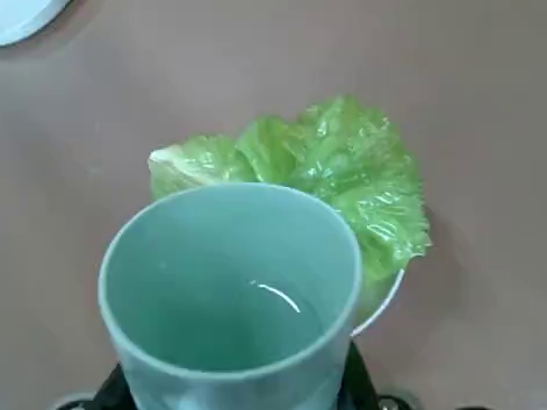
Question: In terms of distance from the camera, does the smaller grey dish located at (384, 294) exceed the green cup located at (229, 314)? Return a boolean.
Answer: true

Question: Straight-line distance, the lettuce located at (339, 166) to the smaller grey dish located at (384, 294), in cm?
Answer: 7.1

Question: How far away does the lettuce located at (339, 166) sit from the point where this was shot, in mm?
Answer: 244

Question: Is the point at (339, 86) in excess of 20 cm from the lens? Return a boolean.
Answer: true

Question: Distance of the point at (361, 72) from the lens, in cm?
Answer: 32.8

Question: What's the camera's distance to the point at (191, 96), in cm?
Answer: 37.3

